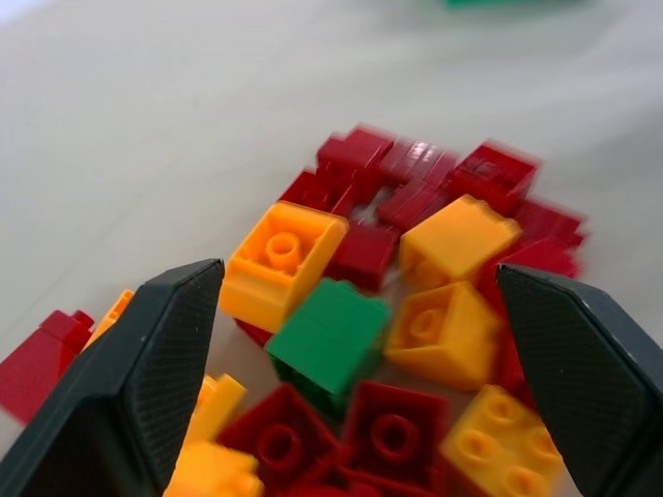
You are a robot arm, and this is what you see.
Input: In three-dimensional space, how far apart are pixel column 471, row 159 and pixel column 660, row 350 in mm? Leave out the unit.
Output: 158
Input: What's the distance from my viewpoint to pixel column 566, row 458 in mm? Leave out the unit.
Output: 74
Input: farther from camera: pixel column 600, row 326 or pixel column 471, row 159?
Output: pixel column 471, row 159
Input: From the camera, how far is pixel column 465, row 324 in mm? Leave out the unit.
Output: 144
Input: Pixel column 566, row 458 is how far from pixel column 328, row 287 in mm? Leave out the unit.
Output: 100
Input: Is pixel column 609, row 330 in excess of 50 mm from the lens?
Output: yes
